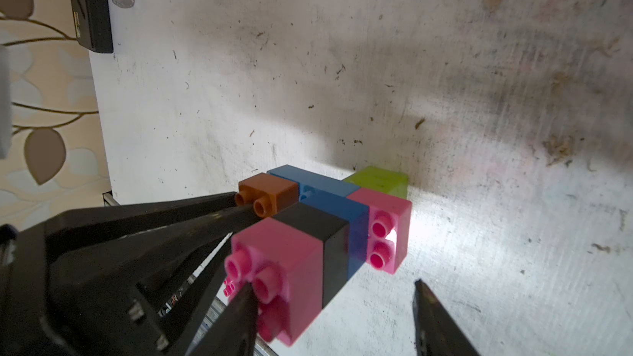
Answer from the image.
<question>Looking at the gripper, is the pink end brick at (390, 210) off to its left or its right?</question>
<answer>right</answer>
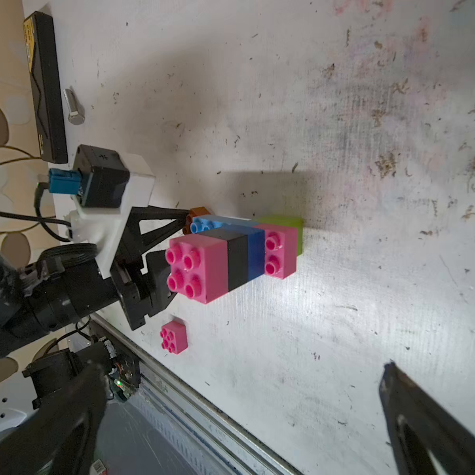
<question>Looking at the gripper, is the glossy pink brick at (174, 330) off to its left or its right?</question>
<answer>left</answer>
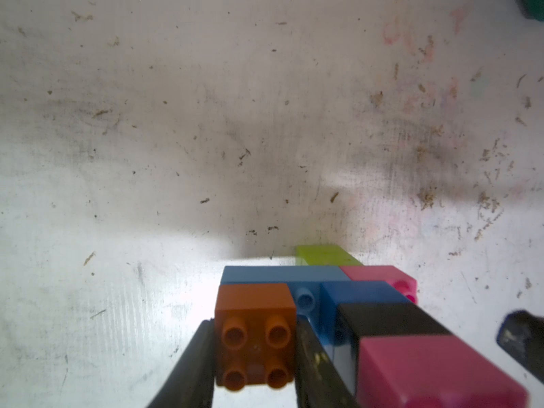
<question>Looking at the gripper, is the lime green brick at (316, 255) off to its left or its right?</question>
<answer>right</answer>
